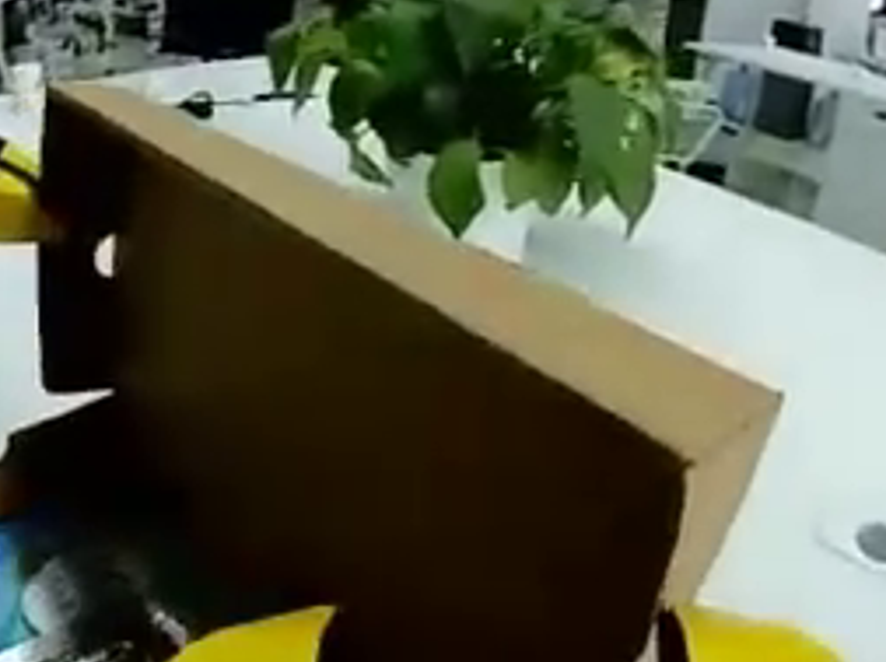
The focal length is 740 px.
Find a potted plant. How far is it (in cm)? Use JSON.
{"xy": [513, 92], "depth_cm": 57.9}
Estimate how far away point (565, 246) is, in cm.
80.7
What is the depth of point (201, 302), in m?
0.25
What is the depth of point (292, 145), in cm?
104.7
